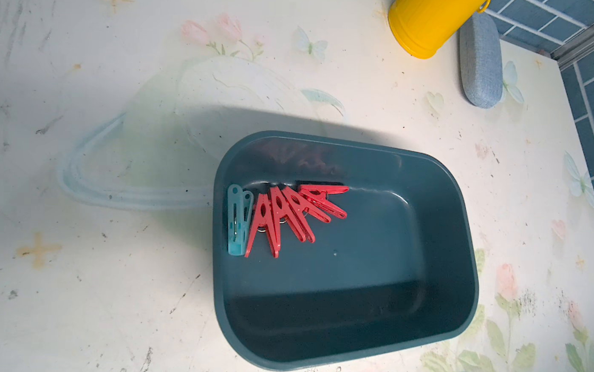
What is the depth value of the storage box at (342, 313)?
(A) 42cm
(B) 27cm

B

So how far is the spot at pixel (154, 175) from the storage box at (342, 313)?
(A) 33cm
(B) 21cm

B

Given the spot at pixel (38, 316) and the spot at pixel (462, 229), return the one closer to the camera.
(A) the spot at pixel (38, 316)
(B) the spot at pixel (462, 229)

A

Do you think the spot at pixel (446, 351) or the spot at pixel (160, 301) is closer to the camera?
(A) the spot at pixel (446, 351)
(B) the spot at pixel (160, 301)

B

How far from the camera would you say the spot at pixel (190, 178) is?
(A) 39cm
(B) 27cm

B

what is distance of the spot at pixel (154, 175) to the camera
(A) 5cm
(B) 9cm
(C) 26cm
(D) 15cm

C

